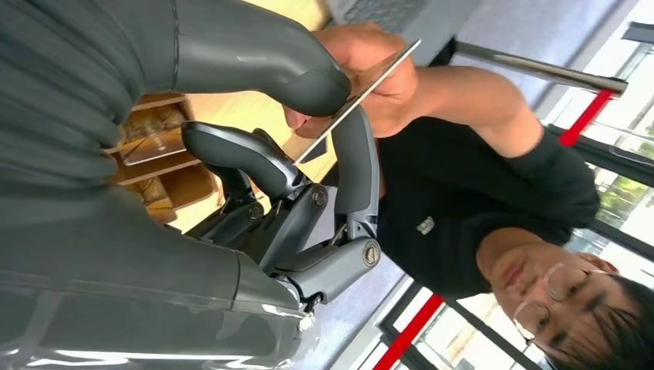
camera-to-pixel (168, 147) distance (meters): 0.224
